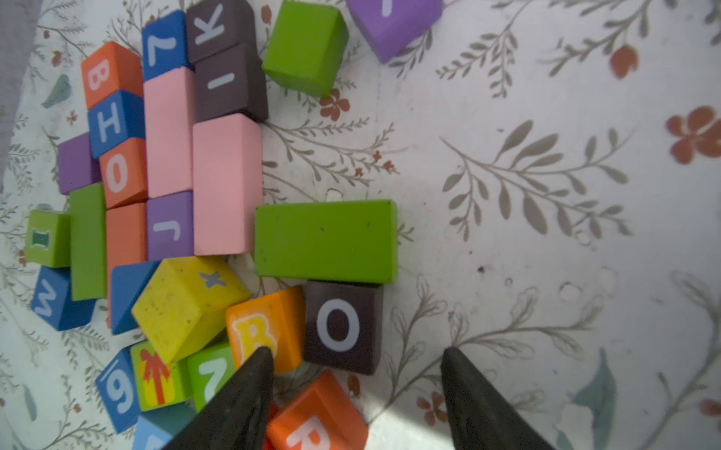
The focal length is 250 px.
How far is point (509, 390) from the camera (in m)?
0.09
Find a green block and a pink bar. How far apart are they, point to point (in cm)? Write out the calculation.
Green block: at (334, 241), depth: about 9.9 cm
Pink bar: at (171, 88), depth: about 12.9 cm
Offset across the image: about 11.2 cm
Depth offset = 12.9 - 9.9 = 3.0 cm
Total distance = sqrt(offset across the image^2 + depth offset^2) = sqrt(11.2^2 + 3.0^2) = 11.6 cm
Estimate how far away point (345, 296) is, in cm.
9.7
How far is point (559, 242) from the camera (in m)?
0.09
